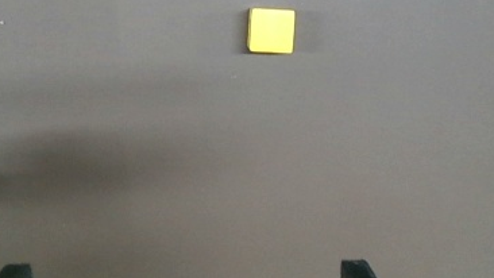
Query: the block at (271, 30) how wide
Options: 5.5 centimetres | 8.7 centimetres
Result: 5.5 centimetres
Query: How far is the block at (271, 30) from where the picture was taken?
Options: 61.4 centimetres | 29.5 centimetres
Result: 61.4 centimetres
